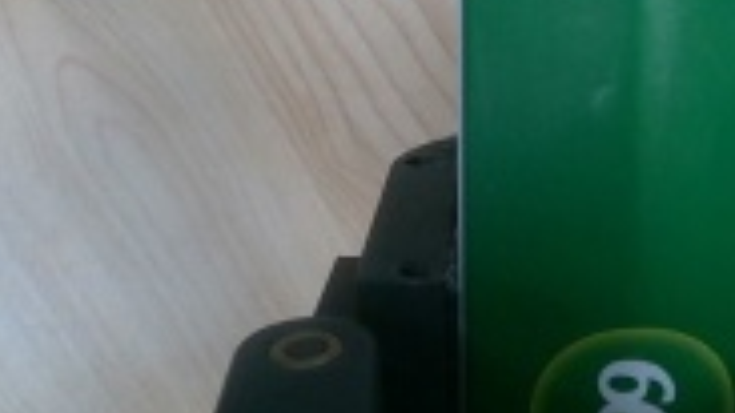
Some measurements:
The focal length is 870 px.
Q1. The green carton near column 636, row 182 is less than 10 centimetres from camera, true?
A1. yes

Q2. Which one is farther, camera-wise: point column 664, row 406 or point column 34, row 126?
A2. point column 34, row 126

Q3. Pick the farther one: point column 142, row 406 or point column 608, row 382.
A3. point column 142, row 406

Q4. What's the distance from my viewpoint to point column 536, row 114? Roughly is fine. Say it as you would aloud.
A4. seven centimetres

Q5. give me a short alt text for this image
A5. Blurry close-up of a green package beside a black gripper on a light wood surface.

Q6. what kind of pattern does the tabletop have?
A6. It has a light wood grain with curved, wavy lines.

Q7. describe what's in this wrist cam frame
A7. A green box-like object with a rounded lighter green label fills the right side, next to dark gripper parts over a pale wood-grain surface.

